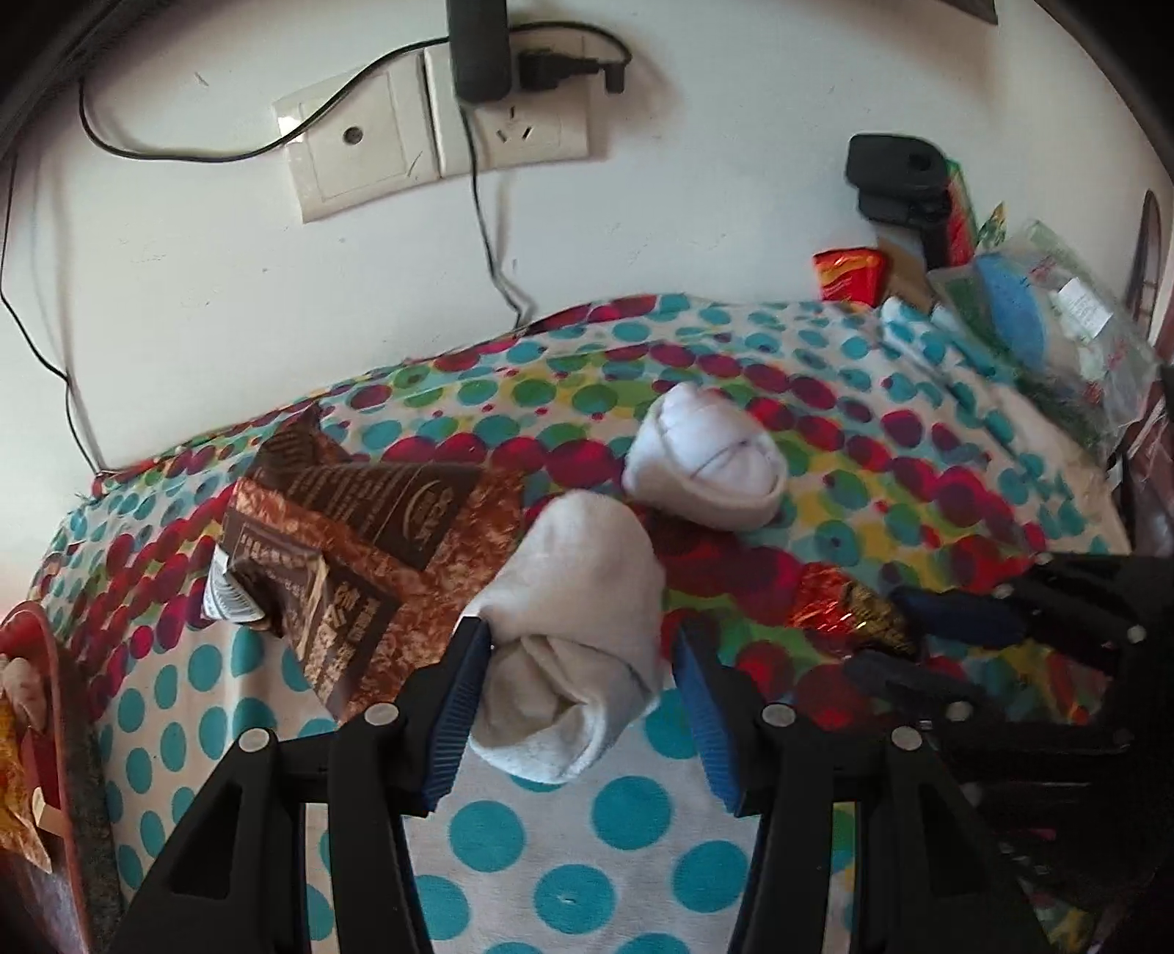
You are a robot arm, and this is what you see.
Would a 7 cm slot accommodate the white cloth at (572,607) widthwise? Yes
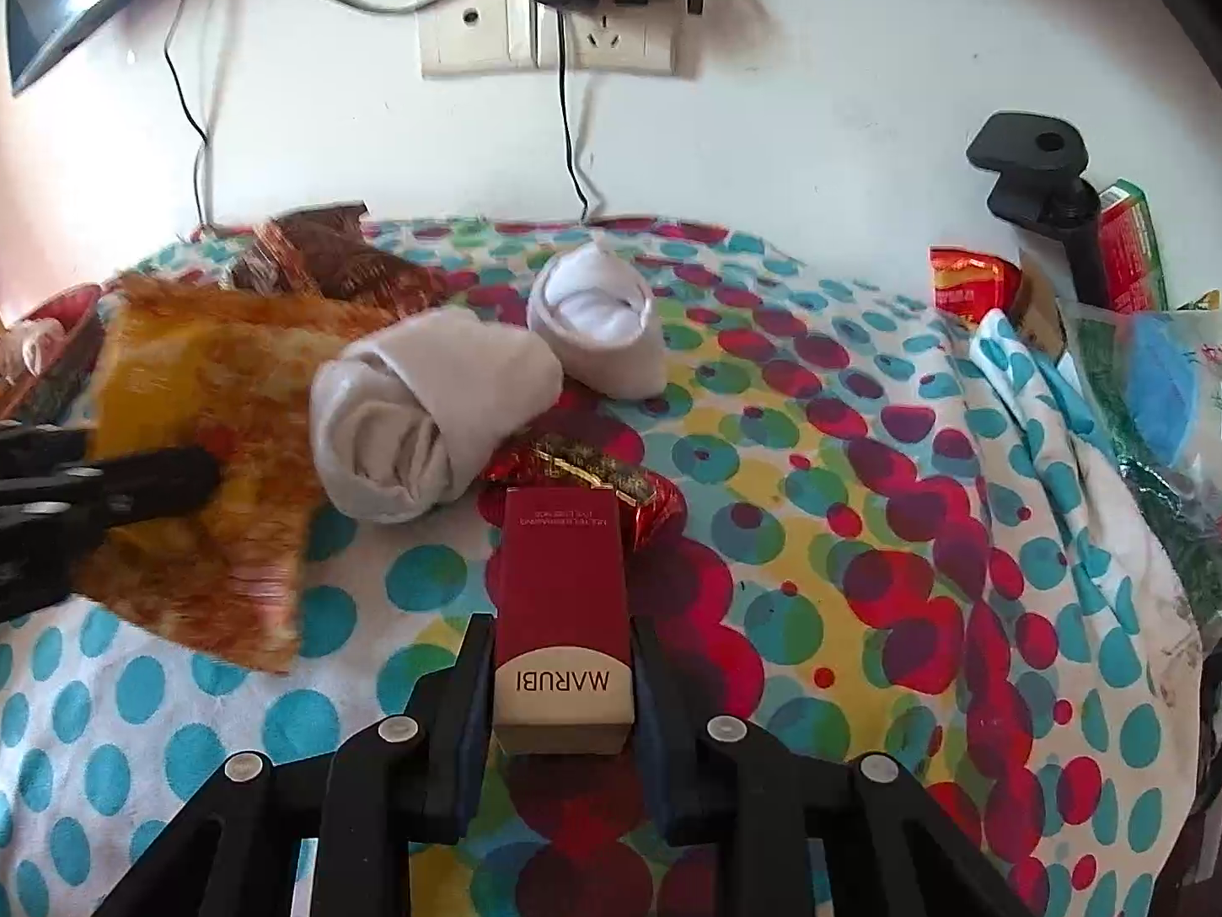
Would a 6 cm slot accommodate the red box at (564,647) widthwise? Yes
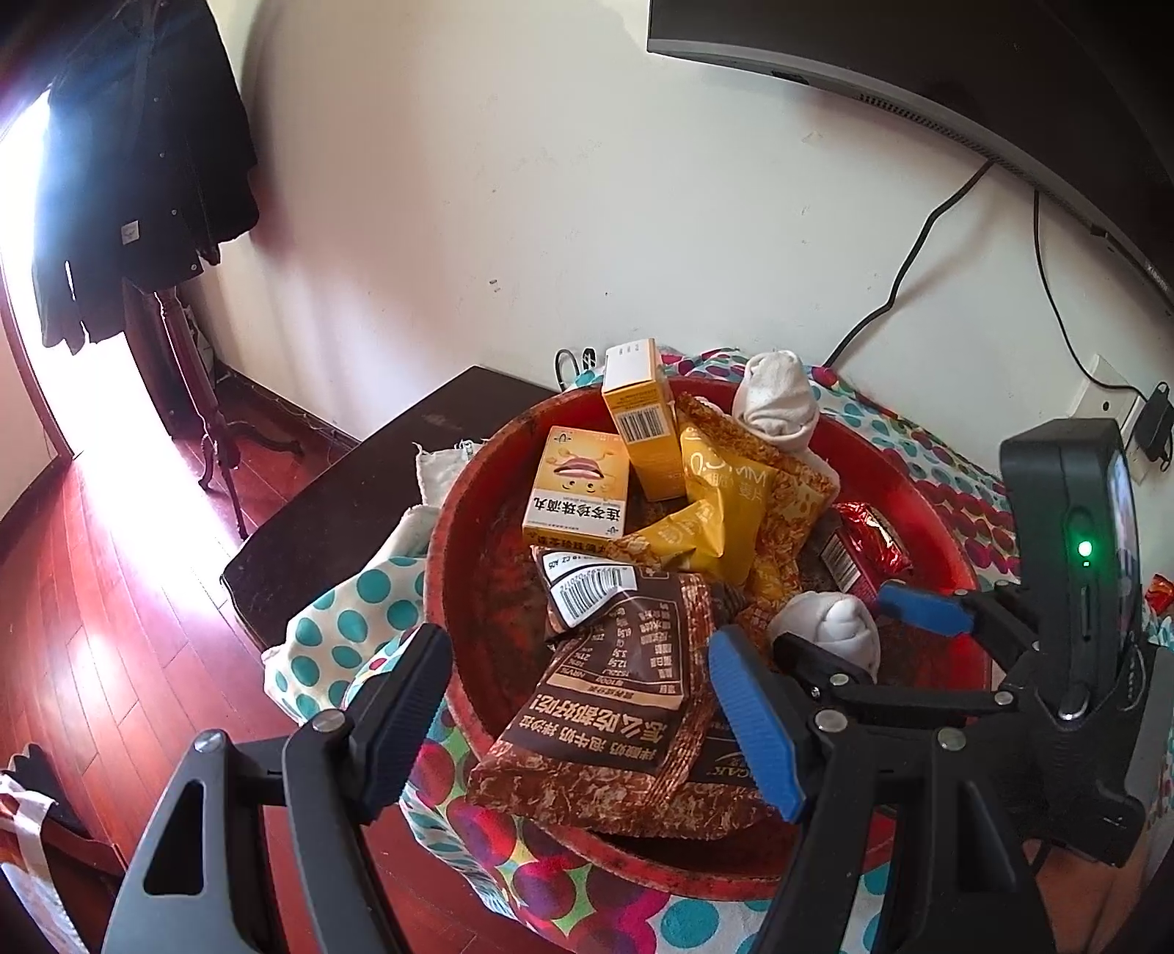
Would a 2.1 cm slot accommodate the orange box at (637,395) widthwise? No
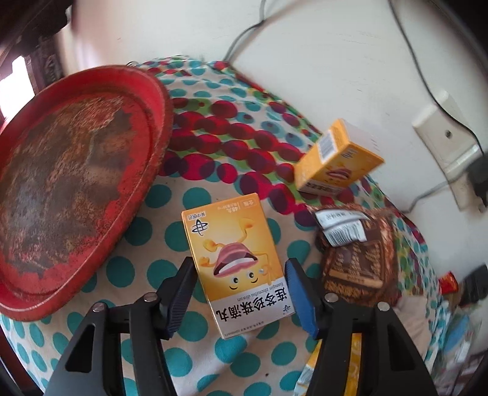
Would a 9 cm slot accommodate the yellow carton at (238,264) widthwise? Yes
